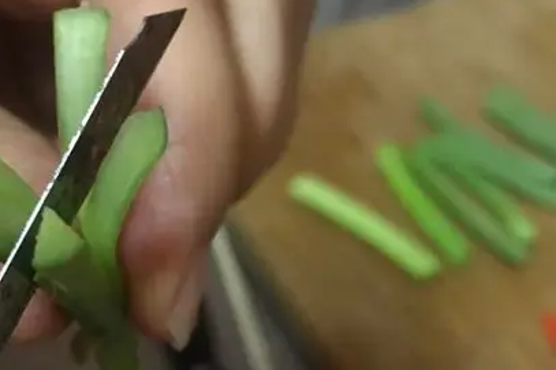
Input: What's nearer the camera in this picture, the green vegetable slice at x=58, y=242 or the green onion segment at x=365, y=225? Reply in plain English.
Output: Looks like the green vegetable slice.
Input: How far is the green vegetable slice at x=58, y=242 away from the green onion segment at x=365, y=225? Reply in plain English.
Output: It comes to 7.5 inches.
